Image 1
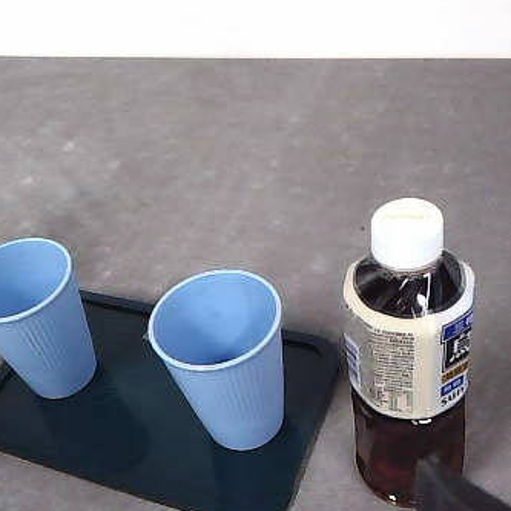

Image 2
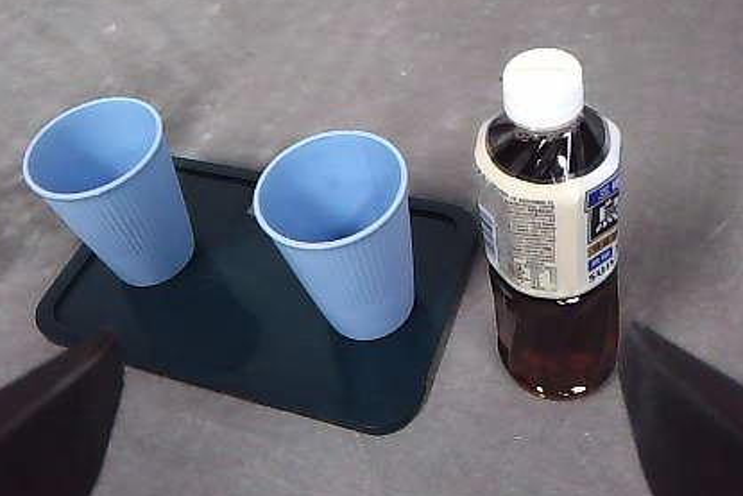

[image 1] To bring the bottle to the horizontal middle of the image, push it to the left.
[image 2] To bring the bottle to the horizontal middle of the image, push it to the left.
